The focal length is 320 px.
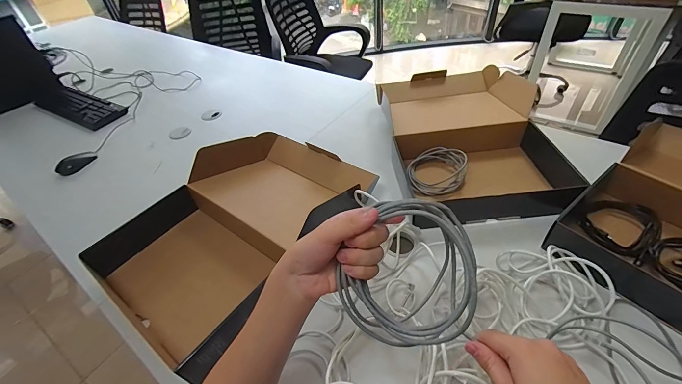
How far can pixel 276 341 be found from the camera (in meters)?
0.360

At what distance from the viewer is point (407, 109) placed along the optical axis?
0.882 metres

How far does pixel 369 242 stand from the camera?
328 millimetres

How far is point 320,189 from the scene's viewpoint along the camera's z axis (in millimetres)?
768

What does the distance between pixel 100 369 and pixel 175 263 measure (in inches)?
36.32

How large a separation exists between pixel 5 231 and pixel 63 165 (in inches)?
63.53

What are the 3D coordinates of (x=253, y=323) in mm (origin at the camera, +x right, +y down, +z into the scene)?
(-100, 150, 370)

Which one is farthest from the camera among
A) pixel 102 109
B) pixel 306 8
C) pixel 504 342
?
pixel 306 8

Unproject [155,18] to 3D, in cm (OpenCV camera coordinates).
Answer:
(-114.2, -106.9, 199.3)

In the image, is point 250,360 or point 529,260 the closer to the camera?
point 250,360

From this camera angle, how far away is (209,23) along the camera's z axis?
1.853m

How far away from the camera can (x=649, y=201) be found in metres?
0.652

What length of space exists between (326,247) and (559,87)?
275.6cm

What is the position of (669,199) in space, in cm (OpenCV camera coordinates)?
(64.2, 1.4, 63.2)

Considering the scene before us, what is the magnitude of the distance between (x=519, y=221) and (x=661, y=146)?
444mm

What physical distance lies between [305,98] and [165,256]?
85.6 cm

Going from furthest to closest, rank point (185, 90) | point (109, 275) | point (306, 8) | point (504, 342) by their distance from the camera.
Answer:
point (306, 8) > point (185, 90) > point (109, 275) > point (504, 342)

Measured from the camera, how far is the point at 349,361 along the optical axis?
0.504 meters

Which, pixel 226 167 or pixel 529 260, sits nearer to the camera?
pixel 529 260

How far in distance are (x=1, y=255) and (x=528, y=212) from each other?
2849mm

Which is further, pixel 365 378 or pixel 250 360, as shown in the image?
pixel 365 378

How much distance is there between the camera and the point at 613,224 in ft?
2.031

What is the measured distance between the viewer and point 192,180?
73.7 centimetres
